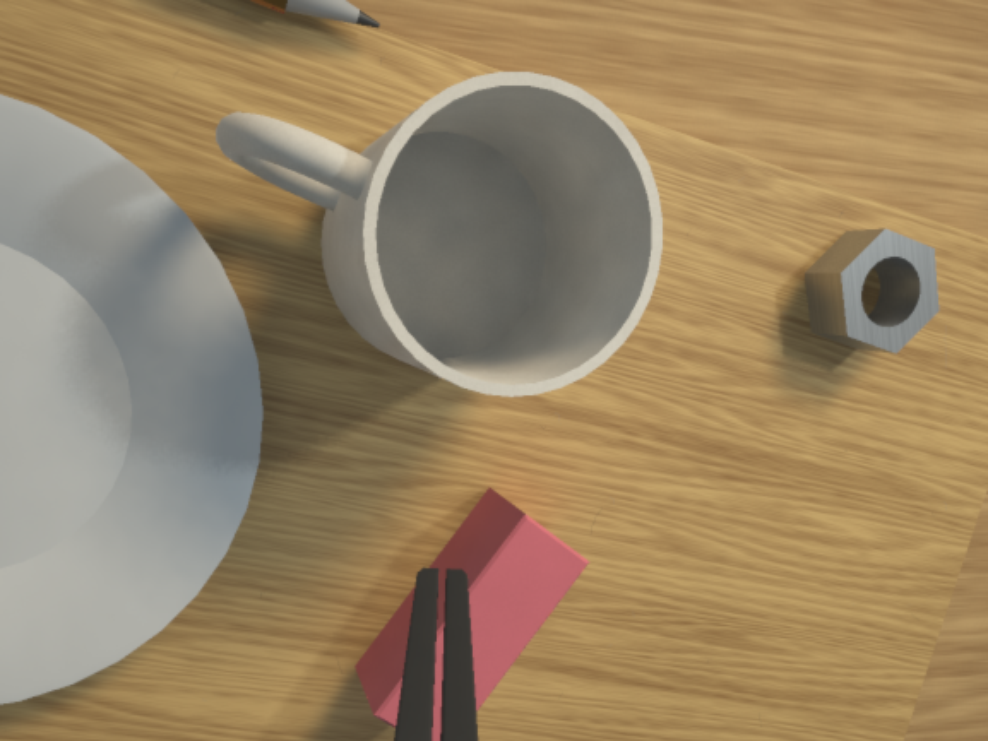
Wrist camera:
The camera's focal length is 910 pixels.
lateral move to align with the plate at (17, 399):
Left 13 cm.
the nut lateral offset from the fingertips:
Right 16 cm.
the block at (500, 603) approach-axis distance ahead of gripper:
10 cm.
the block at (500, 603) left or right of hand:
Right.
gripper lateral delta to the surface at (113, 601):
Left 10 cm.
